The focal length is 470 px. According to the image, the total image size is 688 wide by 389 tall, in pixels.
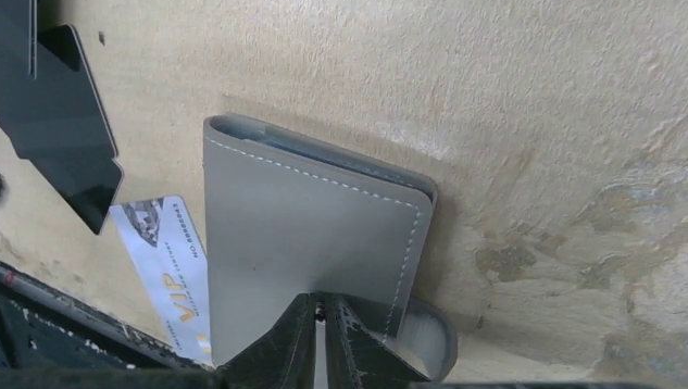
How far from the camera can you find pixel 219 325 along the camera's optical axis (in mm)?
185

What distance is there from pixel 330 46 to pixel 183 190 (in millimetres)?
90

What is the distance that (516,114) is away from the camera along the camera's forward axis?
0.380 ft

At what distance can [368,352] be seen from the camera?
91 mm

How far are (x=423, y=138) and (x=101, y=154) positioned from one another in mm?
147

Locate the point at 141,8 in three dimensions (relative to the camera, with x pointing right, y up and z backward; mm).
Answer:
(-69, 63, -161)

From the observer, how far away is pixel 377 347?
95 millimetres

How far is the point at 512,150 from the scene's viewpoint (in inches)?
4.70

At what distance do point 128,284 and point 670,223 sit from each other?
0.23m

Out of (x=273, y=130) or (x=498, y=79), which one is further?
(x=273, y=130)

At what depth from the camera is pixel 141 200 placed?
0.666ft

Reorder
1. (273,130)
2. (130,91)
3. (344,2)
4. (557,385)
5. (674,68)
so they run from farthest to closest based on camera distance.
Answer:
1. (130,91)
2. (273,130)
3. (344,2)
4. (674,68)
5. (557,385)

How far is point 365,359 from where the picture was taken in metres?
0.09

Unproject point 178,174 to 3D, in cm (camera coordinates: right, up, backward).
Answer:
(-6.5, 0.8, -18.5)

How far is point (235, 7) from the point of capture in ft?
0.47

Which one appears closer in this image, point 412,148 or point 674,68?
point 674,68

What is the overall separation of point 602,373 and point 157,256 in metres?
0.18

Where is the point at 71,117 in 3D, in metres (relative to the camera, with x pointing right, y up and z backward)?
(-0.119, 0.034, -0.203)

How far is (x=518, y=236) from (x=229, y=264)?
9.8cm

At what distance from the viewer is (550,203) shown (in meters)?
0.12

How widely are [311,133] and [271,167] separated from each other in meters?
0.02

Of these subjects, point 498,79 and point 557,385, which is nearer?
point 557,385

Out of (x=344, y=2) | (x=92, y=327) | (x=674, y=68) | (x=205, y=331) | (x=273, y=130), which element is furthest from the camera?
(x=92, y=327)
